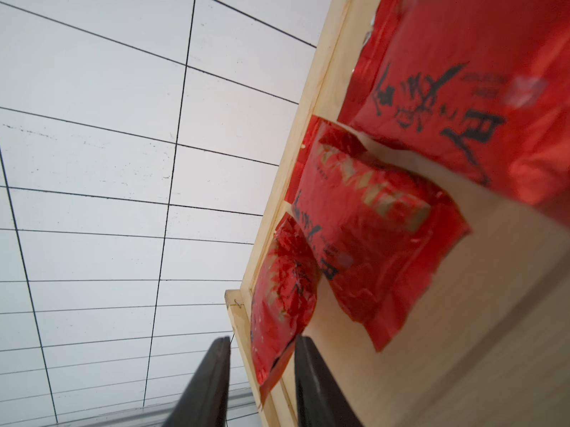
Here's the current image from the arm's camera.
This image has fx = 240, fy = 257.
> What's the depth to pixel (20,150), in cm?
About 21.5 cm
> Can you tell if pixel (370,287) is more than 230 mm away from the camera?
Nope
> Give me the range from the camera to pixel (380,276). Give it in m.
About 0.091 m
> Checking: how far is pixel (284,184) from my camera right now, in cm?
About 20.1 cm
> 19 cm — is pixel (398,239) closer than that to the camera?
Yep
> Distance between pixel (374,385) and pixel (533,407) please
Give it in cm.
About 5.7 cm
